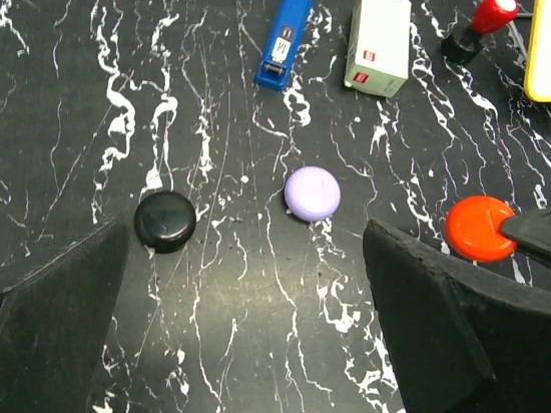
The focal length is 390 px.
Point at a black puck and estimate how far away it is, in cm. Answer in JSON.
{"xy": [165, 221], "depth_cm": 31.0}
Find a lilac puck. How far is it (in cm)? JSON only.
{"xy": [313, 193], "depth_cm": 33.8}
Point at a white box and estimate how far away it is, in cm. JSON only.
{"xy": [378, 53], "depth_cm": 38.7}
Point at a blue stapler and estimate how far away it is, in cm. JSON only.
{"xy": [287, 27], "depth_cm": 37.6}
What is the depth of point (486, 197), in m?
0.298
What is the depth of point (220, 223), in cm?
33.7
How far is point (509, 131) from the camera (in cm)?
42.7
